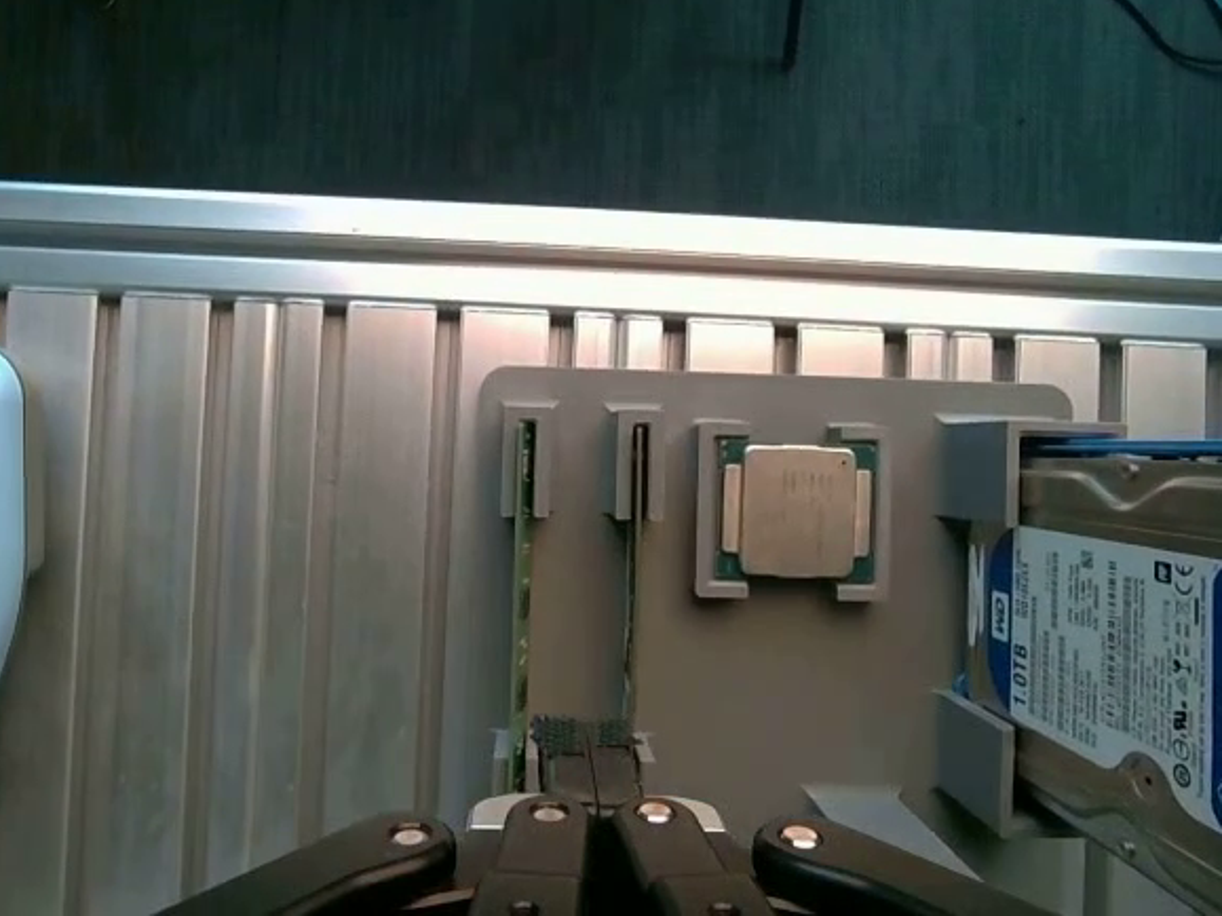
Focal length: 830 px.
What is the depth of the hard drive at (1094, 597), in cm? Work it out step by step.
True span: about 10.6 cm
Endpoints: (1094, 442), (1094, 838)
Apparent span = 838 - 442 = 396 px
Distance from the camera = focal length * true span / apparent span = 830 * 10.6 / 396 = 22.2 cm
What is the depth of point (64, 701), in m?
0.285
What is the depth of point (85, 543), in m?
0.287
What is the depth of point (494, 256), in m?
0.300
